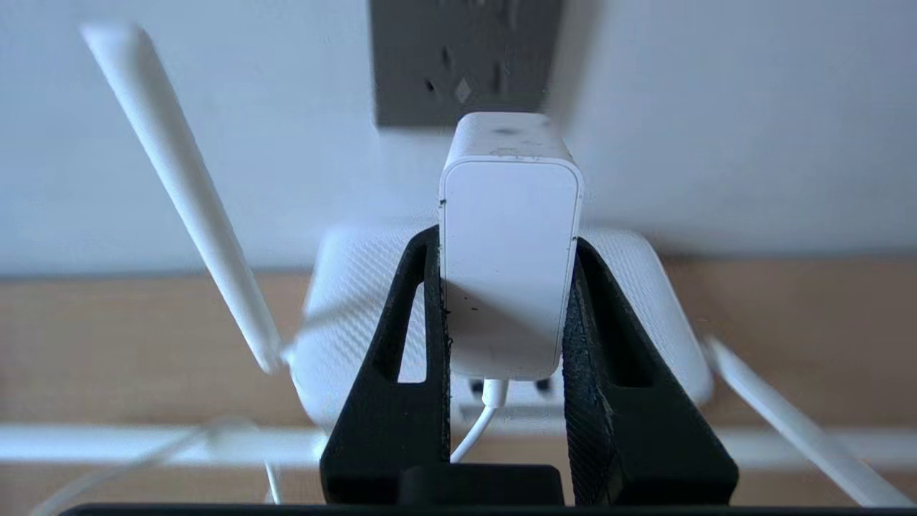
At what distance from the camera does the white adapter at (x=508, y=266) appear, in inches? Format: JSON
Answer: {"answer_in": 4.1}
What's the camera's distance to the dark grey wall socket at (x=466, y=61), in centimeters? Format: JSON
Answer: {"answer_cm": 21.8}
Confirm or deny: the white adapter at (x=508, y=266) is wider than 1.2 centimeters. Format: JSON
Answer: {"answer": true}
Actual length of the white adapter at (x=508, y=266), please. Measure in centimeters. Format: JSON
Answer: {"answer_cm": 6.9}
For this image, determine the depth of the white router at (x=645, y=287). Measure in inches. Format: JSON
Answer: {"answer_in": 10.8}
